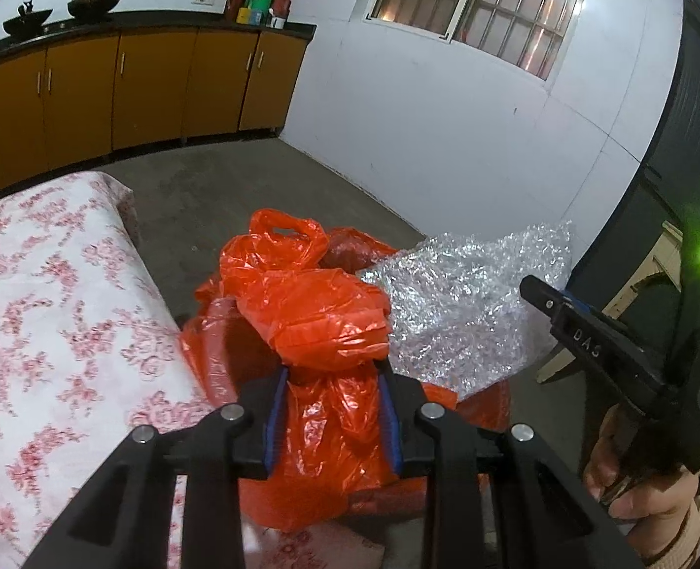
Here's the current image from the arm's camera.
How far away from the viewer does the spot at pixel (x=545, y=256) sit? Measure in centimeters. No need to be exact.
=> The depth is 19 cm.
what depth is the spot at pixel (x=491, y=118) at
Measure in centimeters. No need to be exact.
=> Maybe 109 cm.
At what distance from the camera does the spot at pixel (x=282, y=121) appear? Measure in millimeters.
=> Somewhere near 1816 mm.
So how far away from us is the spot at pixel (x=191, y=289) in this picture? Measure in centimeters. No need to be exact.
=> 83 cm, roughly.
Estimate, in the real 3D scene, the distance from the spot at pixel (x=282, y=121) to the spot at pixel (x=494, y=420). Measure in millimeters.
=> approx 2092 mm
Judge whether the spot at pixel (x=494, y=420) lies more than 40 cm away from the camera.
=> No
